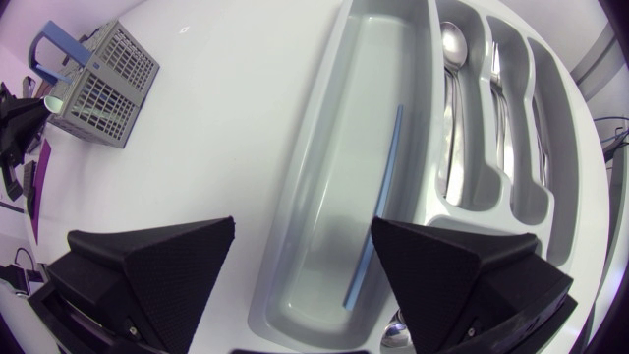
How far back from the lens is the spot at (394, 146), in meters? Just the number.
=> 0.176
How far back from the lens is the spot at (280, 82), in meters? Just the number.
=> 0.217
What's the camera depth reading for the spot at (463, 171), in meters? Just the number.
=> 0.157
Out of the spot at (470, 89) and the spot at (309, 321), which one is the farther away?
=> spot at (470, 89)
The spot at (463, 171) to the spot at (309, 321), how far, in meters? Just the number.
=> 0.177
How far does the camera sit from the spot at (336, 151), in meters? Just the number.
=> 0.184
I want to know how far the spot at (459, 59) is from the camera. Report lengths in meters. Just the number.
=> 0.175
